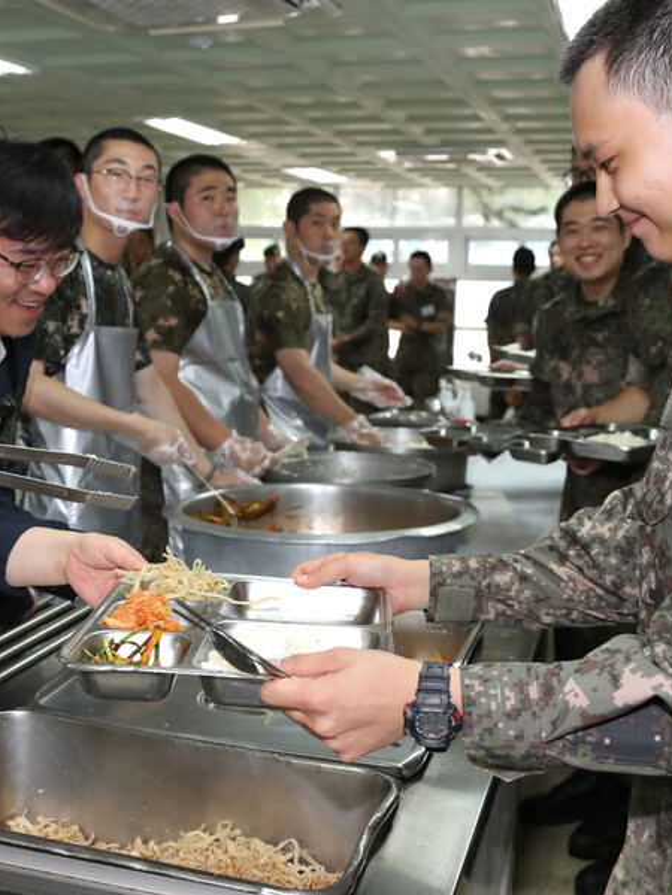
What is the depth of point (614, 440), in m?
3.05
